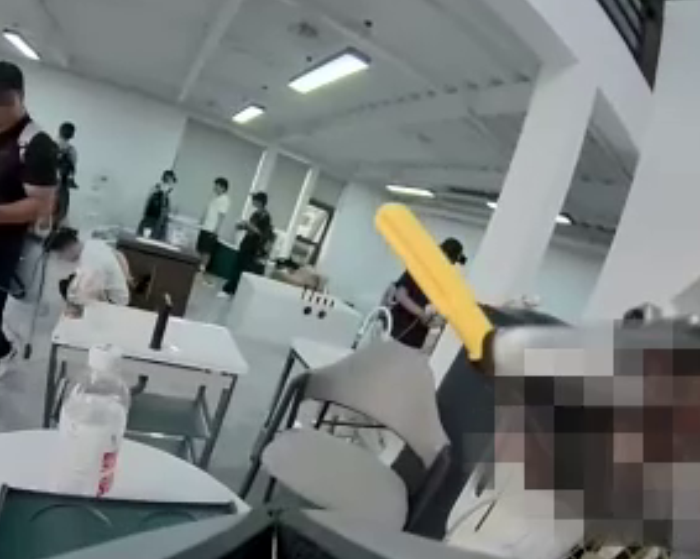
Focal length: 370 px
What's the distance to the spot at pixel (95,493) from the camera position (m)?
Approximately 0.27 meters.
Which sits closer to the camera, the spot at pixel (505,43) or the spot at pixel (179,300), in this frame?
The spot at pixel (505,43).
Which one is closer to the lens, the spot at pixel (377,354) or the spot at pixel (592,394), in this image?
The spot at pixel (592,394).
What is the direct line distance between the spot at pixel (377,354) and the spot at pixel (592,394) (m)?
Approximately 1.12 meters.
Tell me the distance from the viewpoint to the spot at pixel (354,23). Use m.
Approximately 2.53 meters.
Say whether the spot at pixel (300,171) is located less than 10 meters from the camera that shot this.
Yes.
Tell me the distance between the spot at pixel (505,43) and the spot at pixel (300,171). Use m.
Approximately 3.45 meters.
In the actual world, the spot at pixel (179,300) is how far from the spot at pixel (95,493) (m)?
Approximately 3.26 meters.
